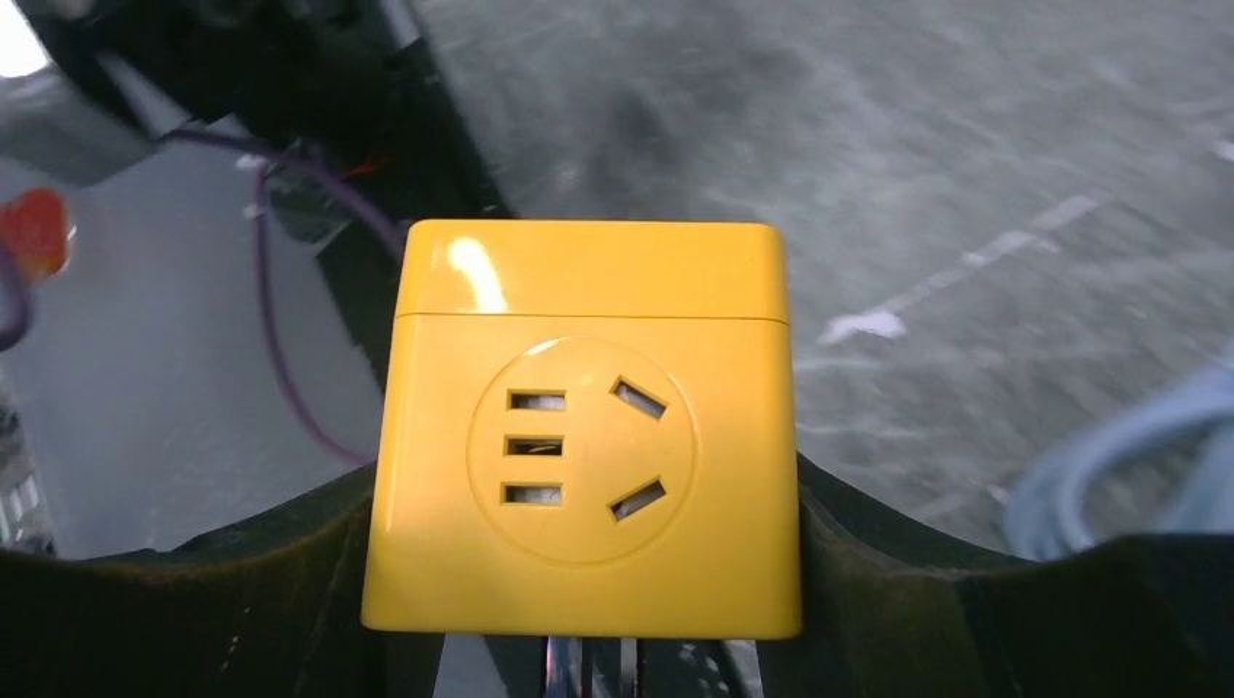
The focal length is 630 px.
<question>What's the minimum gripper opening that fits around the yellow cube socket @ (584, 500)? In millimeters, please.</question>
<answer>59 mm</answer>
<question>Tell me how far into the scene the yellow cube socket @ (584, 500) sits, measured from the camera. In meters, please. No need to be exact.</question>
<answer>0.09 m</answer>
